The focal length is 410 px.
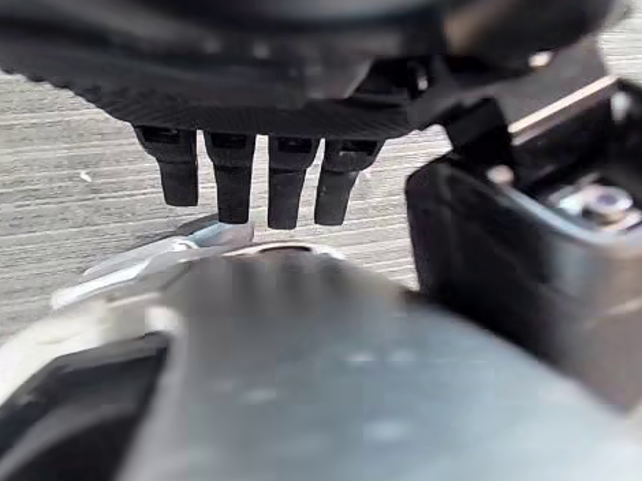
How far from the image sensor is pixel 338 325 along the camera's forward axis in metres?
0.09

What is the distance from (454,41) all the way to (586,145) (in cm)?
3.0

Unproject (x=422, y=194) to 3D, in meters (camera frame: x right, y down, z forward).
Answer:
(0.022, -0.010, 0.091)

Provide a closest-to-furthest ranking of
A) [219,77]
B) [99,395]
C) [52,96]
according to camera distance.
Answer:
[219,77] < [99,395] < [52,96]

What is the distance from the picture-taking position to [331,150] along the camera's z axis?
13.3 centimetres

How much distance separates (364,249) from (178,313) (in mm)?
630

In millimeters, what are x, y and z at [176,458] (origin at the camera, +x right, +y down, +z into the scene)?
(-21, 31, 60)

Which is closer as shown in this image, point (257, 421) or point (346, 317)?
point (257, 421)

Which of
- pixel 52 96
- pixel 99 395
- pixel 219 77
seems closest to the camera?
pixel 219 77

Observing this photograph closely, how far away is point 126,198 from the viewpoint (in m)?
0.65

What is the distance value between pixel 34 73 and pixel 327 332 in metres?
0.07

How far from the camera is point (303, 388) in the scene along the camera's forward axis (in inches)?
2.82

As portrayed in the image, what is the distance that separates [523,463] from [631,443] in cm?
2.3

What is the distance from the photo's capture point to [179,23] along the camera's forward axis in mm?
44

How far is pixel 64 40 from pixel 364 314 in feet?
0.23

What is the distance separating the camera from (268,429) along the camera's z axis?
6.4 centimetres

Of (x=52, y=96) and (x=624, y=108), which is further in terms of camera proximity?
(x=52, y=96)

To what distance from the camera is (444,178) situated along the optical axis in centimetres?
7.4

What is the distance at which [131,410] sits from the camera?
0.07 metres

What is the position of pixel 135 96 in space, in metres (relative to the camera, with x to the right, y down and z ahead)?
(-0.028, -0.022, 0.061)

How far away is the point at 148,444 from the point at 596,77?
0.267ft

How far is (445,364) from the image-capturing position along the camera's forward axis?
0.254 feet

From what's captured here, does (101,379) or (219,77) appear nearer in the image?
(219,77)
